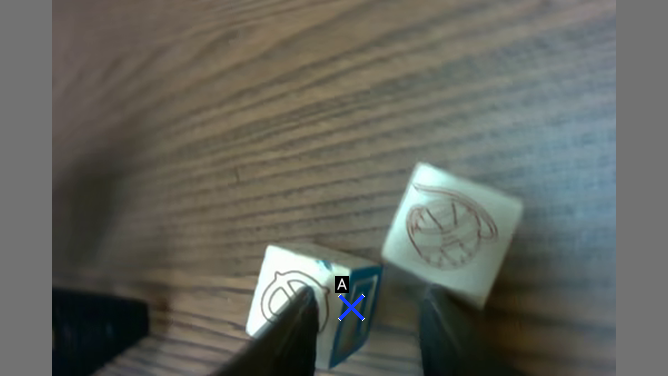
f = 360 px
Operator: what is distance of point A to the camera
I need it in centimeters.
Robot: 10.9 cm
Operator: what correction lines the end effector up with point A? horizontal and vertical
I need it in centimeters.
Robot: 0.5 cm left and 1.1 cm down
